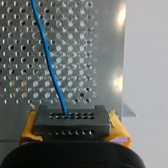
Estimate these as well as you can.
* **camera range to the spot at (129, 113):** 15.7 inches
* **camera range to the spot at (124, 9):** 14.4 inches
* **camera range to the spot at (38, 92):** 14.1 inches
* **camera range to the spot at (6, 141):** 14.1 inches
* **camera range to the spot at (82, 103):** 14.5 inches
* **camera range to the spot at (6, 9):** 13.5 inches
